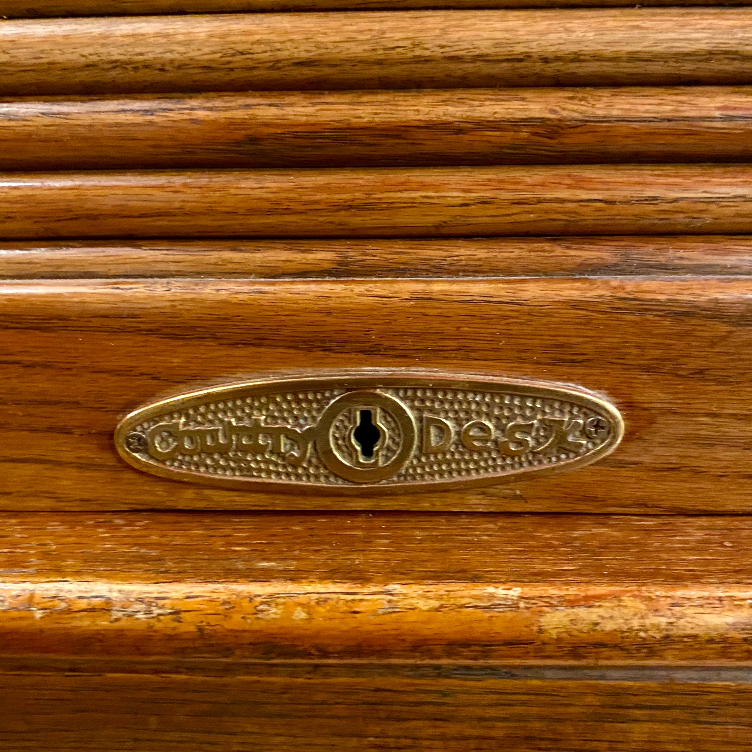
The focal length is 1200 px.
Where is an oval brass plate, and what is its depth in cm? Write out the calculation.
Pixel: (371, 431)
Endpoints: (115, 439), (622, 428)
Apparent size = √((622 - 115)² + (439 - 428)²) = 507 px
Real size ≈ 11.5 cm
Depth = focal length × real size / apparent size = 1200 × 11.5 / 507 = 27.2 cm
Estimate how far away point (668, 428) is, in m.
0.271
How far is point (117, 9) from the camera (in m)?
0.270
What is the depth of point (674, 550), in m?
0.273
